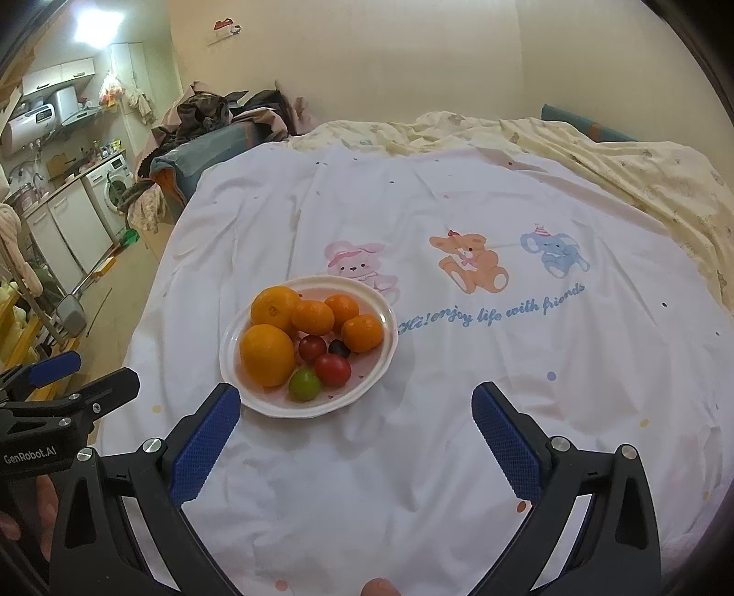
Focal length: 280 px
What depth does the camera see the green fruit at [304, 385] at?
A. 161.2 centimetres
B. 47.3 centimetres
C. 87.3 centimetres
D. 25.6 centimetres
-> D
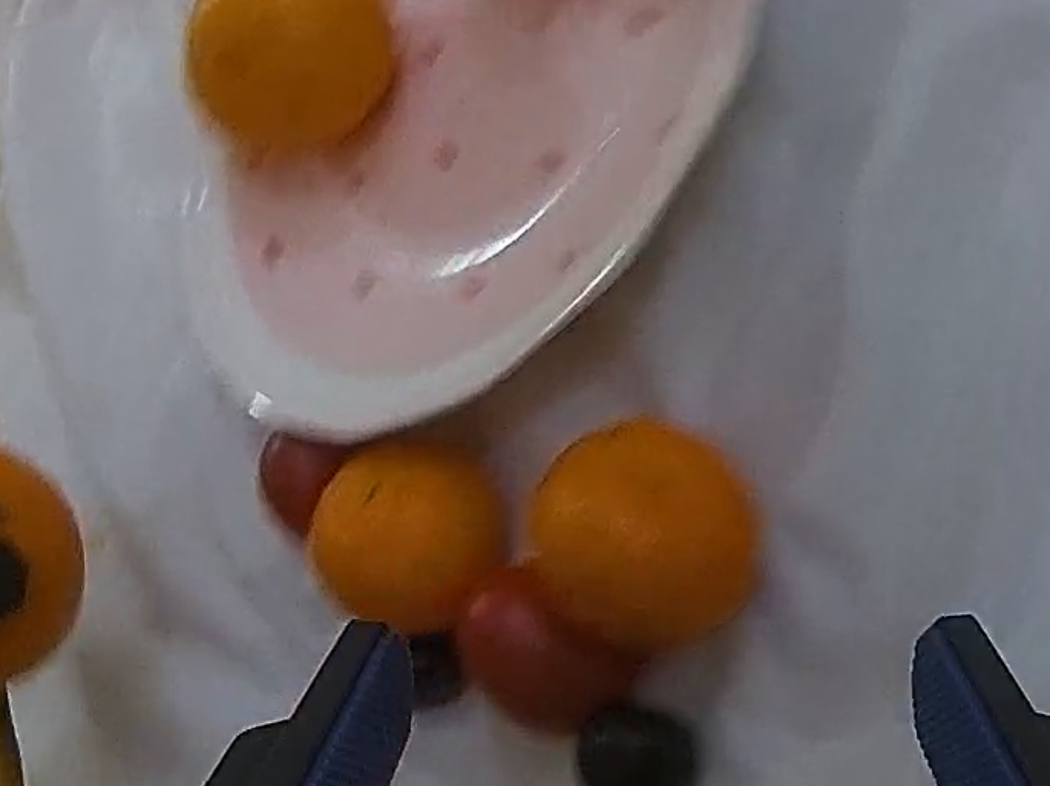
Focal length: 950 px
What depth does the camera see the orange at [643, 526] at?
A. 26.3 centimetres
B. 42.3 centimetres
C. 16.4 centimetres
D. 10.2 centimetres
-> C
